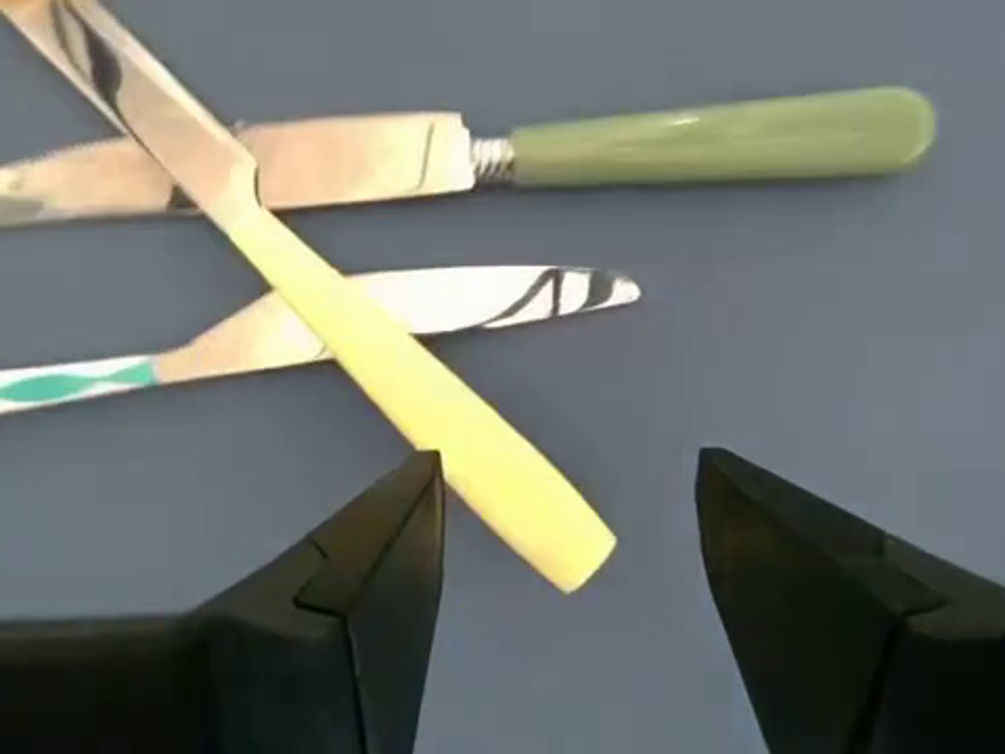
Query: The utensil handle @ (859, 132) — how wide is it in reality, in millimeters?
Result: 18mm.
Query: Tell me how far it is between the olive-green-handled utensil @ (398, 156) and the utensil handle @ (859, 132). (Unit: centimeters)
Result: 11.2cm.
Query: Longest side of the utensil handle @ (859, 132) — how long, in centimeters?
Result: 10.0cm.
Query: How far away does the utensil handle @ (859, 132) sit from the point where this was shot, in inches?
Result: 6.5in.
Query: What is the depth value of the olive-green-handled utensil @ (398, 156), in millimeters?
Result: 159mm.
